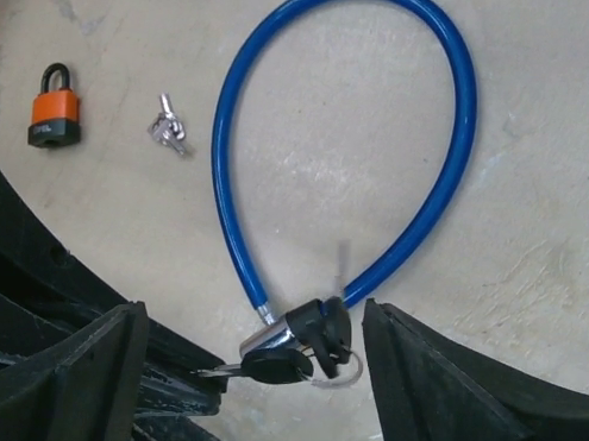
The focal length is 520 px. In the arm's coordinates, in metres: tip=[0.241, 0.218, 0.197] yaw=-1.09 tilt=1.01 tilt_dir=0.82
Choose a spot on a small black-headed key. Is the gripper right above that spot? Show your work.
Small black-headed key: pixel (276, 366)
Going straight down, the gripper lands at: (401, 316)
Error right in the image ≈ -0.008 m
Error up in the image ≈ -0.014 m
Image right, in the arm's axes = (cos(yaw), sin(yaw)) = (cos(-1.09), sin(-1.09)) = (0.462, -0.887)
Image up, in the arm's axes = (-sin(yaw), cos(yaw)) = (0.887, 0.462)
Move = error right · image right + error up · image up = -0.008 · (0.462, -0.887) + (-0.014) · (0.887, 0.462) = (-0.016, 0.001) m
Goal = tip + move = (0.241, 0.218) + (-0.016, 0.001) = (0.225, 0.219) m
Distance to move = √((-0.016)² + 0.001²) = 0.016 m
Lined up (within 0.02 m)? 0.016 < 0.02, so yes
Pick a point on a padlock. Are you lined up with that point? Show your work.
Padlock: pixel (55, 128)
Going straight down, the gripper lands at: (401, 316)
Error right in the image ≈ -0.264 m
Error up in the image ≈ 0.150 m
Image right, in the arm's axes = (cos(yaw), sin(yaw)) = (cos(-1.09), sin(-1.09)) = (0.462, -0.887)
Image up, in the arm's axes = (-sin(yaw), cos(yaw)) = (0.887, 0.462)
Move = error right · image right + error up · image up = -0.264 · (0.462, -0.887) + 0.150 · (0.887, 0.462) = (0.011, 0.303) m
Goal = tip + move = (0.241, 0.218) + (0.011, 0.303) = (0.252, 0.521) m
Distance to move = √(0.011² + 0.303²) = 0.303 m
Lined up (within 0.02 m)? 0.303 ≥ 0.02, so no
